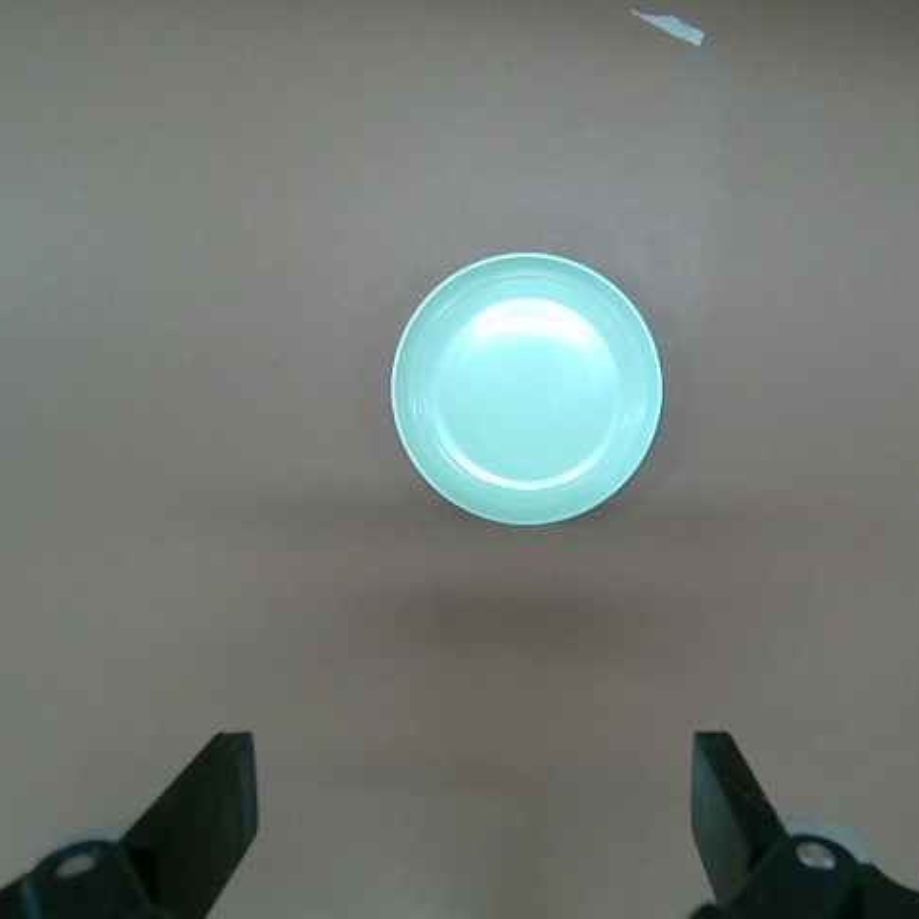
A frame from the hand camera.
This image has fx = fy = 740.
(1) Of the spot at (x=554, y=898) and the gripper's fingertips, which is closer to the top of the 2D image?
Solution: The gripper's fingertips.
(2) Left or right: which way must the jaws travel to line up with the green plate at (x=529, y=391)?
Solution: Right.
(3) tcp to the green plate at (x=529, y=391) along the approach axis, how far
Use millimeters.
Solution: 406 mm.
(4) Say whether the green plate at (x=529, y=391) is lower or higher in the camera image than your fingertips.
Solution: Higher.
